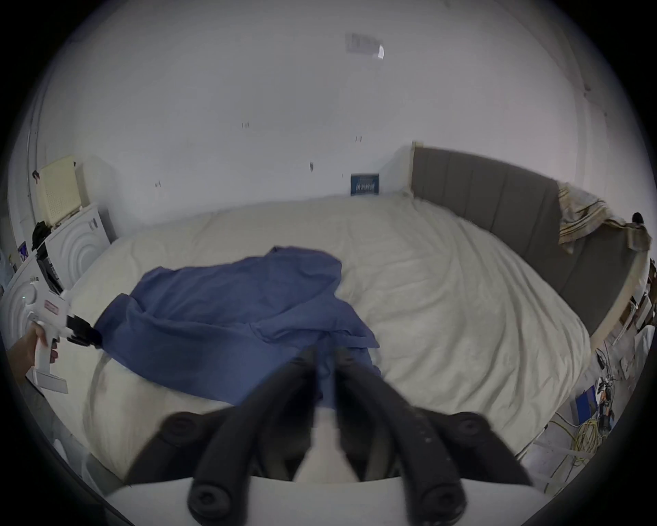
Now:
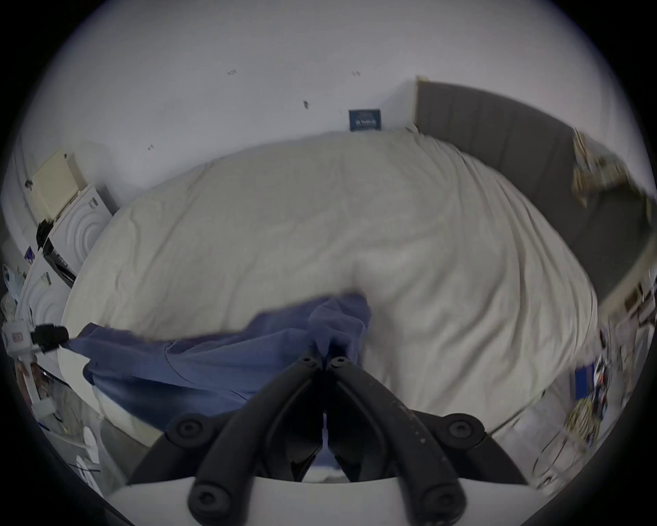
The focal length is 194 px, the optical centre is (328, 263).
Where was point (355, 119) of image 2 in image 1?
[356, 183]
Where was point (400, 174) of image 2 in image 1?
[405, 243]
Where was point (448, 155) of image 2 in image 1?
[444, 220]
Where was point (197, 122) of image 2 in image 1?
[206, 168]
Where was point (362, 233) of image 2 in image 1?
[376, 304]
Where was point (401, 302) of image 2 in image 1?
[419, 368]
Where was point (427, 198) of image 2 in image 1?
[431, 266]
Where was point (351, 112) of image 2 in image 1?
[353, 177]
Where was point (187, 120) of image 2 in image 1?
[196, 164]
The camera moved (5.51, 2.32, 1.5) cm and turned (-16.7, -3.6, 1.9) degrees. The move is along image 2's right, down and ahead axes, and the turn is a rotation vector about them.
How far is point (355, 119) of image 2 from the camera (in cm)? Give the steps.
Same point in image 1: (356, 183)
Lens distortion: too large to triangulate
Depth ~ 86.8 cm
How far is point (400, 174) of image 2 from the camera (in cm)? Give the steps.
Same point in image 1: (405, 243)
Lens distortion: too large to triangulate
Depth ~ 46.7 cm
